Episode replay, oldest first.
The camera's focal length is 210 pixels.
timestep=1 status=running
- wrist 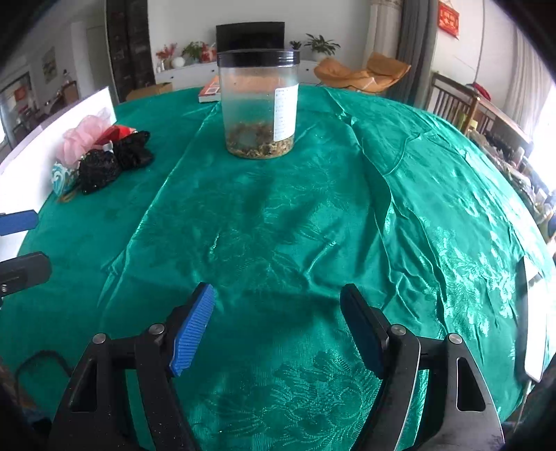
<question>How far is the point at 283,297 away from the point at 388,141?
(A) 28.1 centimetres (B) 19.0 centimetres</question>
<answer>(A) 28.1 centimetres</answer>
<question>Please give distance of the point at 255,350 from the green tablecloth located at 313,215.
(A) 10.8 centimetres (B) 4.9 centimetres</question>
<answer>(A) 10.8 centimetres</answer>
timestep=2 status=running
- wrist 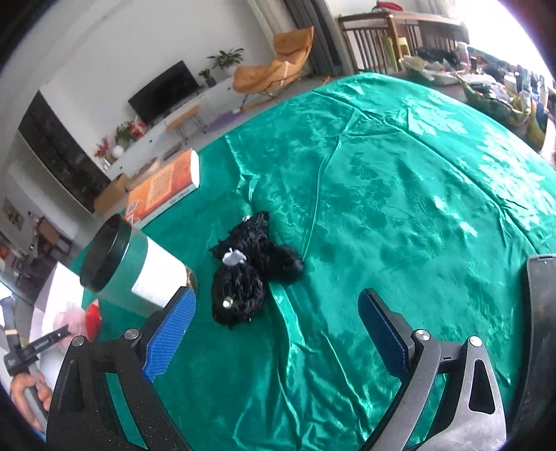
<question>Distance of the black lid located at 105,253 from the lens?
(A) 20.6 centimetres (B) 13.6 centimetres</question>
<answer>(B) 13.6 centimetres</answer>
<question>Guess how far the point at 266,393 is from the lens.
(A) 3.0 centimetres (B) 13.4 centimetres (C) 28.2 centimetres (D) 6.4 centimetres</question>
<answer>(B) 13.4 centimetres</answer>
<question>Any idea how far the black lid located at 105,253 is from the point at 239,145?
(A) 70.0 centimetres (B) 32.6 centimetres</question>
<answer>(B) 32.6 centimetres</answer>
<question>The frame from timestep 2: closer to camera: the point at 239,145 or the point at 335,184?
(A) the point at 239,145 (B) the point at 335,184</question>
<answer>(B) the point at 335,184</answer>
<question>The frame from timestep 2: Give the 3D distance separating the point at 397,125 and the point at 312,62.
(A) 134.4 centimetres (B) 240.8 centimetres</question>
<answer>(B) 240.8 centimetres</answer>
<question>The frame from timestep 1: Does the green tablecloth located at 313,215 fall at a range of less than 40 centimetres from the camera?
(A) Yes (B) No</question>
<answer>(A) Yes</answer>
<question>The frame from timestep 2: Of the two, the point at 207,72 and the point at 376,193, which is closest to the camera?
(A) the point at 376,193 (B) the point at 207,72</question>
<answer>(A) the point at 376,193</answer>
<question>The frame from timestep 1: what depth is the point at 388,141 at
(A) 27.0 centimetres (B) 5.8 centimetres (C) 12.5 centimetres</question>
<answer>(A) 27.0 centimetres</answer>
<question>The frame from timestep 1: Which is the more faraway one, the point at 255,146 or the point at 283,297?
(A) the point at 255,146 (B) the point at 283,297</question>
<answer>(A) the point at 255,146</answer>
